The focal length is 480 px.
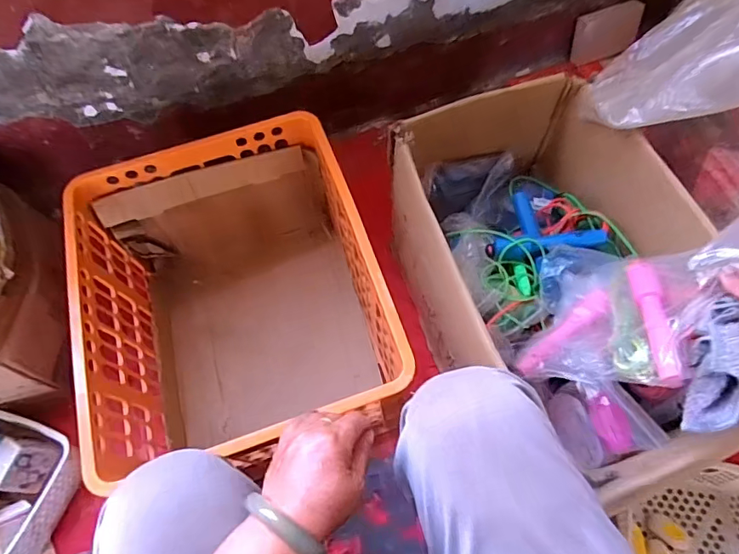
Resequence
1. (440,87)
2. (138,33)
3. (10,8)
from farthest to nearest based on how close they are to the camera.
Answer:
1. (440,87)
2. (138,33)
3. (10,8)

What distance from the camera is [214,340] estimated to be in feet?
2.922

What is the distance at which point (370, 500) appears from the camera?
758 millimetres

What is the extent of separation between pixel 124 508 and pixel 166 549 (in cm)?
5.0

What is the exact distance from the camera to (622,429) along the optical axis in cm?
60.7

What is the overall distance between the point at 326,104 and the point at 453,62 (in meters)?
0.315

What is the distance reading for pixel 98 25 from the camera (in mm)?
723

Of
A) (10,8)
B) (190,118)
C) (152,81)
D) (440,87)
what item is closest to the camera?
(10,8)

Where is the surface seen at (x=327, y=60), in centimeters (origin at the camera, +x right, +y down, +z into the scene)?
(-8.3, -42.8, 94.6)

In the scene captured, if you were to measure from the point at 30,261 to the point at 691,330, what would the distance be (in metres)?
0.923

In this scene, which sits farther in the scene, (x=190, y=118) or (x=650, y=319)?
(x=190, y=118)

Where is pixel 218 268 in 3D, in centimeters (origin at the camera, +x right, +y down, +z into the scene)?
(-29.7, -1.6, 94.5)

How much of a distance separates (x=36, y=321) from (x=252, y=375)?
35.9cm

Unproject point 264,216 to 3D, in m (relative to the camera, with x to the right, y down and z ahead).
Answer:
(-0.196, -0.113, 0.890)

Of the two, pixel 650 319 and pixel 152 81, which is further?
pixel 152 81

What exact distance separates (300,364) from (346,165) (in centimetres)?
50.4

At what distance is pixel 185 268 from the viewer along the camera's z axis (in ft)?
3.081

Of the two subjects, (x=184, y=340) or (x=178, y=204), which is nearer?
(x=178, y=204)

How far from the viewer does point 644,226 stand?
2.358 ft

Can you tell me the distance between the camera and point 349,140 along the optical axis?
1.121 metres

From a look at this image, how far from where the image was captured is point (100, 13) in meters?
0.708

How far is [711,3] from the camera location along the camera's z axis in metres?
0.637

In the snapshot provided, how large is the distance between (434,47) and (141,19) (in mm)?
594
